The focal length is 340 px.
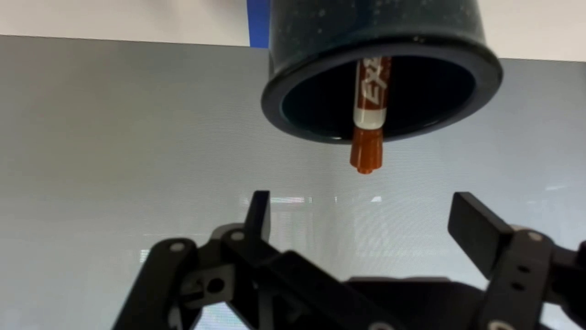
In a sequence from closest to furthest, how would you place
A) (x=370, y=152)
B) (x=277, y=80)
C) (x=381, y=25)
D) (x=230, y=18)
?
(x=381, y=25) < (x=277, y=80) < (x=370, y=152) < (x=230, y=18)

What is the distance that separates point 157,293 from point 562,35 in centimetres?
30.4

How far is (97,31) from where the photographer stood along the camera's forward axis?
23.2 cm

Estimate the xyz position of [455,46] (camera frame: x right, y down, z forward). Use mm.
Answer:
(52, -39, 111)

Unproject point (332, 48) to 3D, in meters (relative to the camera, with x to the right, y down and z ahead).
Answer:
(0.012, -0.040, 0.114)

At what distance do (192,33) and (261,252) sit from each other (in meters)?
0.187

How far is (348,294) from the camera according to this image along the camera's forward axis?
80 mm

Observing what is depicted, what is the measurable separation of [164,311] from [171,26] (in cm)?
20.2

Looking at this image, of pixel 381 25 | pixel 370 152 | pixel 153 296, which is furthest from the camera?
pixel 370 152

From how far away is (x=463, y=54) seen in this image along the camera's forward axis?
114 millimetres

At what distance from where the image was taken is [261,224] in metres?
0.129

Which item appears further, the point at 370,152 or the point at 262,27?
the point at 262,27

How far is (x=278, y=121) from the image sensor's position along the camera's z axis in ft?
0.553

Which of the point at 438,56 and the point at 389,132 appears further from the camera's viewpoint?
the point at 389,132

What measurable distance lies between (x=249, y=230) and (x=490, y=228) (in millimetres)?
90

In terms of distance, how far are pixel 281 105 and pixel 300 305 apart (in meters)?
0.095

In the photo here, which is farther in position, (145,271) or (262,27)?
(262,27)

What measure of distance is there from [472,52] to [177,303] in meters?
0.121

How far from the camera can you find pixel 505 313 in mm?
73

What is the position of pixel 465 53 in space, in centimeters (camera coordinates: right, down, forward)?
(5.7, -3.8, 11.4)

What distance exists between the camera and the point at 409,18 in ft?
0.356

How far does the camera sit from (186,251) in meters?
0.105

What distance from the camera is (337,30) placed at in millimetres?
114
